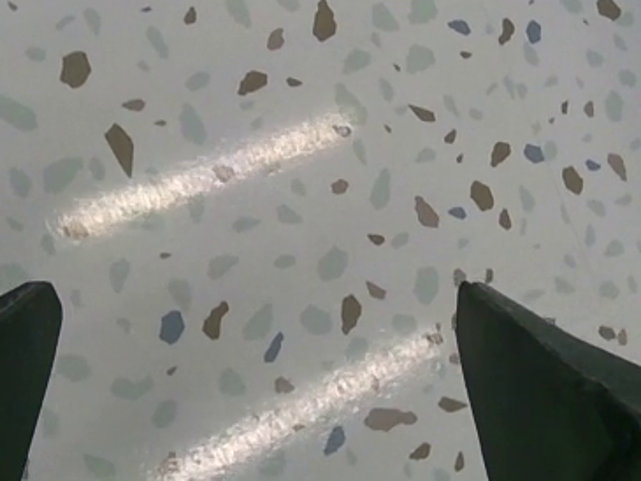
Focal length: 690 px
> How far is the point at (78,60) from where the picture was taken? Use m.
0.328m
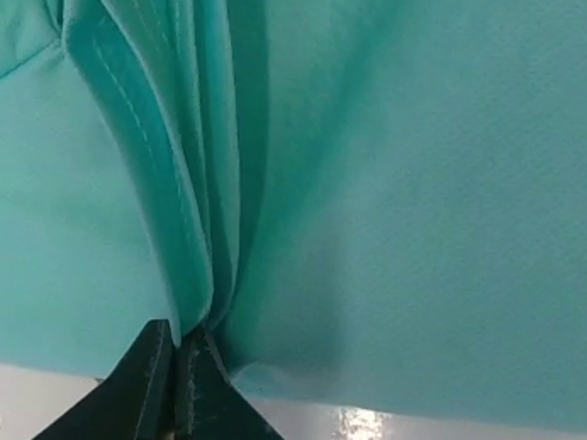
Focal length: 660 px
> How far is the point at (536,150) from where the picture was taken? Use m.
0.156m
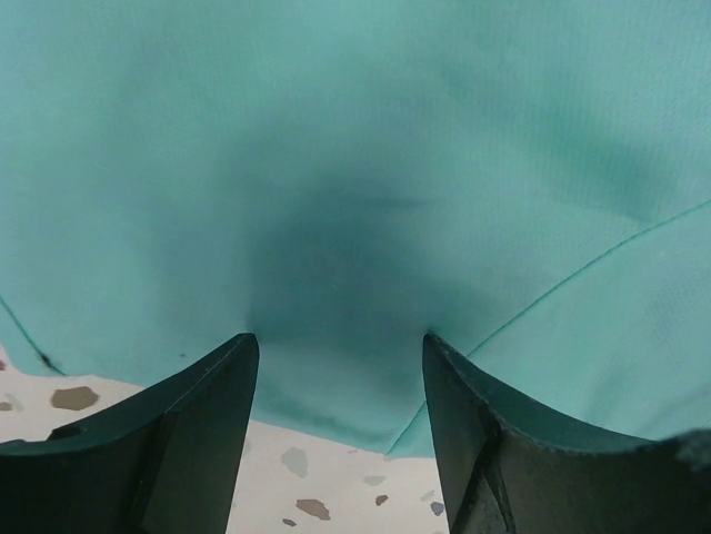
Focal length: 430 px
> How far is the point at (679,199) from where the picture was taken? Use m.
0.128m
